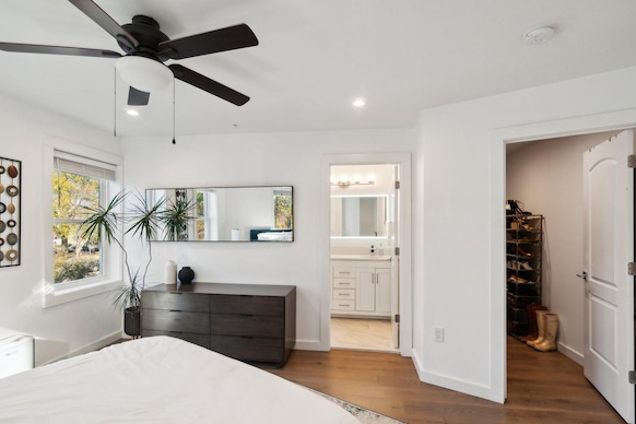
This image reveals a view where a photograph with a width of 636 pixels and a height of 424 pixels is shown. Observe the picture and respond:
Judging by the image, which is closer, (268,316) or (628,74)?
(628,74)

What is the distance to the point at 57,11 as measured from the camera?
1.45 metres

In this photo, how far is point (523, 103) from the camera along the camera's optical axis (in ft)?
7.46

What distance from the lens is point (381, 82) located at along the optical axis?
7.18 feet

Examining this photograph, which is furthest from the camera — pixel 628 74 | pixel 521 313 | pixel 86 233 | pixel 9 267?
pixel 521 313

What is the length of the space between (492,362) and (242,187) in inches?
114

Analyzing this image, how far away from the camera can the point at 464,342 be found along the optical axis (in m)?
2.43

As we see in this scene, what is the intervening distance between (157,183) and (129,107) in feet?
3.45

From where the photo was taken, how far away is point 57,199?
2.93 m

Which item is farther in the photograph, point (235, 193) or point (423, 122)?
point (235, 193)

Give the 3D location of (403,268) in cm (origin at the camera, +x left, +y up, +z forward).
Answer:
(-90, -60, 308)

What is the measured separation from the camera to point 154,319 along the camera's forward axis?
295 centimetres

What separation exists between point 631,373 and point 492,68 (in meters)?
2.28

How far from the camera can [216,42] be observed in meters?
1.27

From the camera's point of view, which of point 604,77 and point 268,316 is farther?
point 268,316

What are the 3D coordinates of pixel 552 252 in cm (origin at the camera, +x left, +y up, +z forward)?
(-274, -49, 344)

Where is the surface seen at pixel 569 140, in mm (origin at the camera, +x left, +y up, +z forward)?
(-2732, 772, 3227)

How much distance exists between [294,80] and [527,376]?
3.25 m

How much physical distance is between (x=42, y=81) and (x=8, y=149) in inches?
28.5

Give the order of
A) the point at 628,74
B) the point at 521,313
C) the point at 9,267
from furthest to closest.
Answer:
the point at 521,313, the point at 9,267, the point at 628,74

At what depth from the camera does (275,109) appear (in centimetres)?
271

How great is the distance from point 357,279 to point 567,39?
10.8 ft

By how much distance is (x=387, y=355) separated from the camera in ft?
10.1
